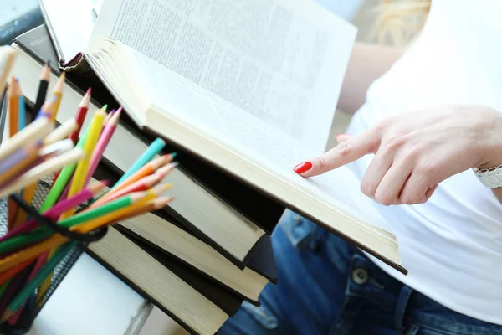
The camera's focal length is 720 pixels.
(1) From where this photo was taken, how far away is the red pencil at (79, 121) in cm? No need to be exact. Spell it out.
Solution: Fifty centimetres.
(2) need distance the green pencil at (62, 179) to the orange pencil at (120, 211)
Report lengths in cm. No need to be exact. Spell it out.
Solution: Six centimetres.
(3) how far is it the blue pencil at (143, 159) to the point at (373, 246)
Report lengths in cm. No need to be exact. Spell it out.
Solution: Twenty-two centimetres.
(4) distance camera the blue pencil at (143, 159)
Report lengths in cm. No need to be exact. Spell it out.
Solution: Fifty centimetres.
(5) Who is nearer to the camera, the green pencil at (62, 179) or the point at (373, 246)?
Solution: The green pencil at (62, 179).
